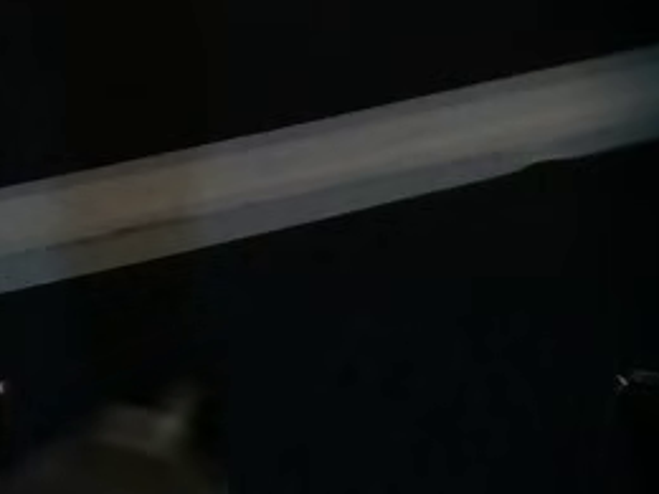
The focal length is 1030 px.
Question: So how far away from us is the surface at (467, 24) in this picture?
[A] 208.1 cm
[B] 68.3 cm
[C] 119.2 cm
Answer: [B]

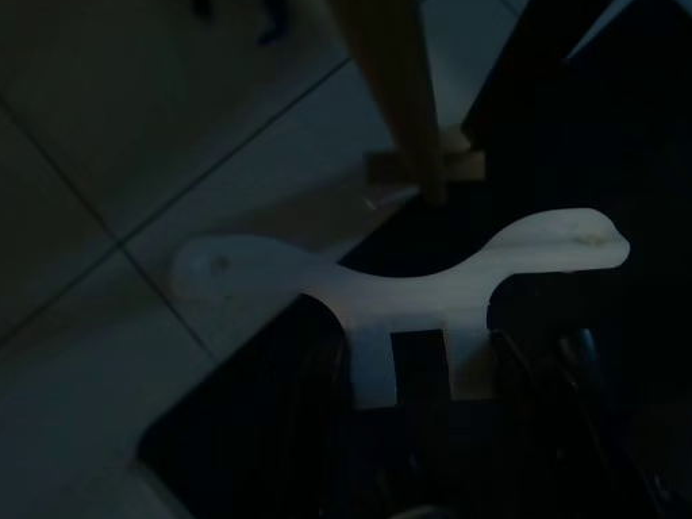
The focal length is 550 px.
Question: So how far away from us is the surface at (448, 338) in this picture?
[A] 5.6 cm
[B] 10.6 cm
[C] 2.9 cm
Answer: [B]

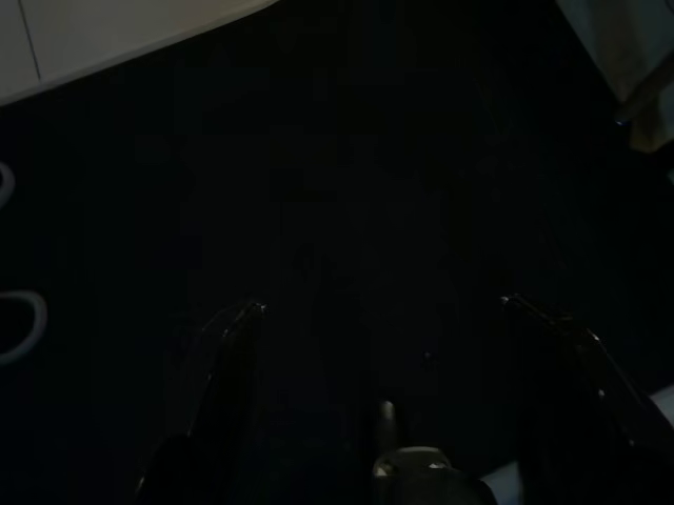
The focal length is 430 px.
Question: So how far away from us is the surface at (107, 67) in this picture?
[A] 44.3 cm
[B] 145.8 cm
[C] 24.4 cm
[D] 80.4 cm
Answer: [D]

